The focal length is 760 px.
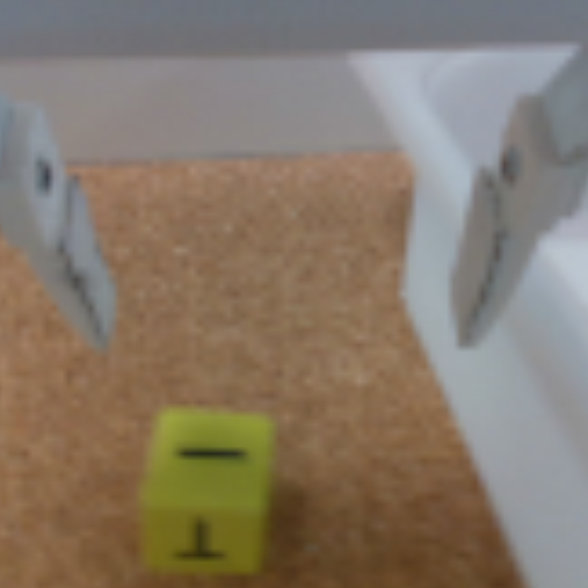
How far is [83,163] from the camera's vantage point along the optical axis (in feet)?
1.281

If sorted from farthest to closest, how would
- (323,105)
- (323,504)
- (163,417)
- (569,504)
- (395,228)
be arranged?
(323,105) → (395,228) → (323,504) → (163,417) → (569,504)

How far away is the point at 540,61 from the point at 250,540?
22.8 cm

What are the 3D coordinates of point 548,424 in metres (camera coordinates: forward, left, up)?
(0.213, -0.071, -0.037)

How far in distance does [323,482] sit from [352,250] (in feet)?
0.426

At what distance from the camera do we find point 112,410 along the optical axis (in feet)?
0.898

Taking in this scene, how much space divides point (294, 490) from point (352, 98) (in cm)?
23.1

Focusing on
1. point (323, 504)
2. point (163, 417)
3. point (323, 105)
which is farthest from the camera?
point (323, 105)

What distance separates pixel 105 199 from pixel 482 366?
0.204 meters

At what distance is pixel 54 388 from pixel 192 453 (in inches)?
3.26

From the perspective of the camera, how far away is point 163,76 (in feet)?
1.261

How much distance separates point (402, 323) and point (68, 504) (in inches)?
5.88

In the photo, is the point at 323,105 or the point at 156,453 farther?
the point at 323,105

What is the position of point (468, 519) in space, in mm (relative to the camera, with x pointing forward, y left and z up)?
(251, -57, -74)

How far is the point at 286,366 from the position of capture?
296 millimetres

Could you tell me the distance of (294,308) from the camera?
322 millimetres

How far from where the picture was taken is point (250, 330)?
0.309 m

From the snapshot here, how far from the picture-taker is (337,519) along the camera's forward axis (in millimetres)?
247

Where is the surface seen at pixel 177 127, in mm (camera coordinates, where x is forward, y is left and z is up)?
(396, 60, 86)

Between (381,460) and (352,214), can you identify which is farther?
(352,214)

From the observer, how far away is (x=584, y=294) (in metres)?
0.338

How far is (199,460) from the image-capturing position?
0.718 feet
